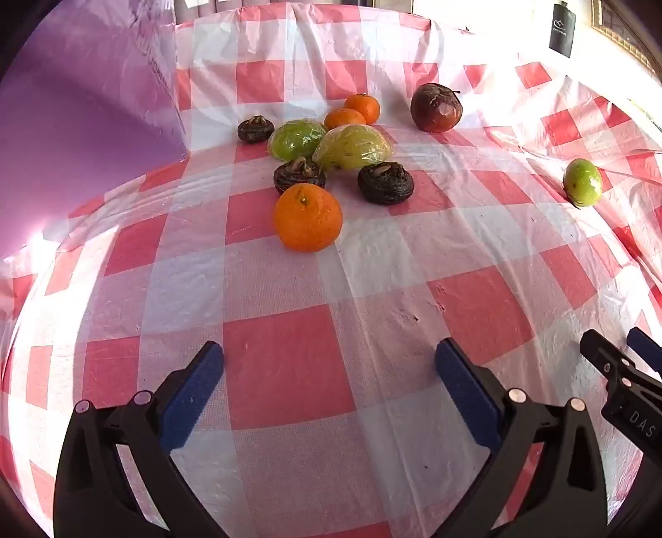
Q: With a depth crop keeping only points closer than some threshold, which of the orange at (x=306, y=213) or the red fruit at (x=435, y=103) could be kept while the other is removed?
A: the orange
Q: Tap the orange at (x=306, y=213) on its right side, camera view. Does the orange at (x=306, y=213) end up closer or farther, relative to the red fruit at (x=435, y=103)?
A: farther
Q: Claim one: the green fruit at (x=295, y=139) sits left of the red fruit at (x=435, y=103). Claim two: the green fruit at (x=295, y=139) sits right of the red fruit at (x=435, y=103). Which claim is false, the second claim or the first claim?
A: the second claim
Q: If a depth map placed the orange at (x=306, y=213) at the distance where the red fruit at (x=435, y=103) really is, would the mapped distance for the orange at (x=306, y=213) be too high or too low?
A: too high
